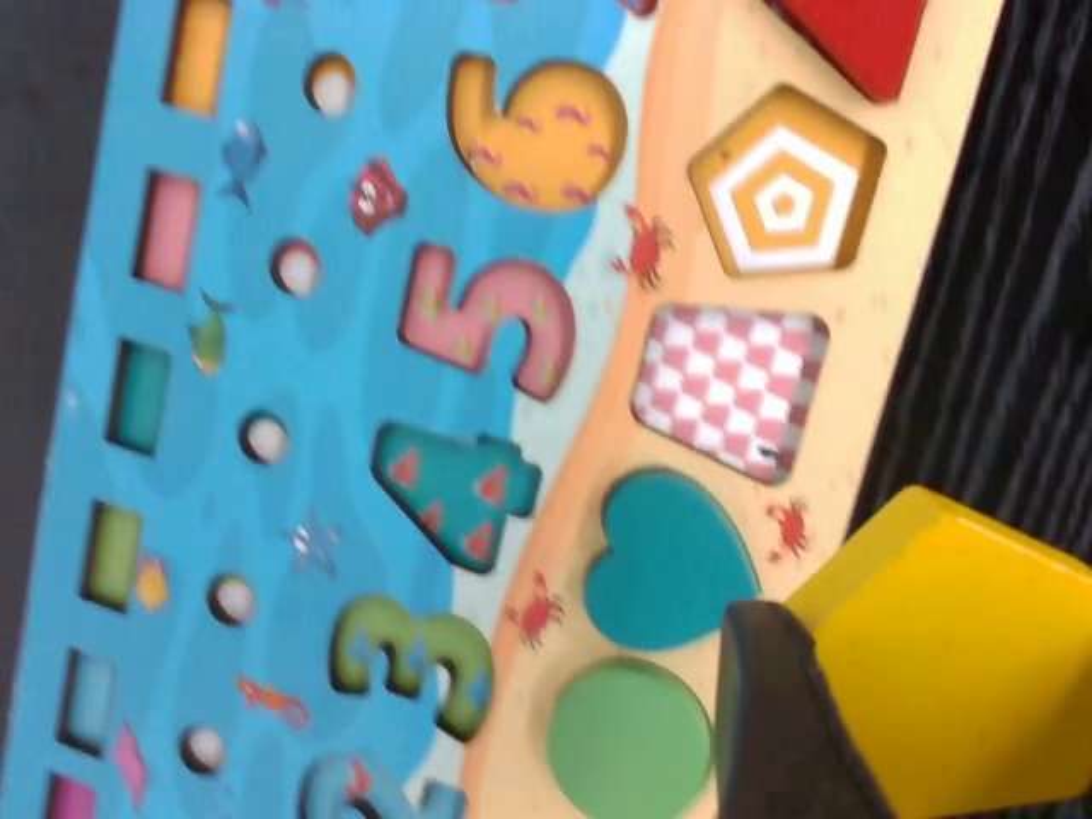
- depth reading for the teal heart: 0.22 m.
- the teal heart breadth: 0.04 m.
- estimated depth of the green circle: 0.22 m.
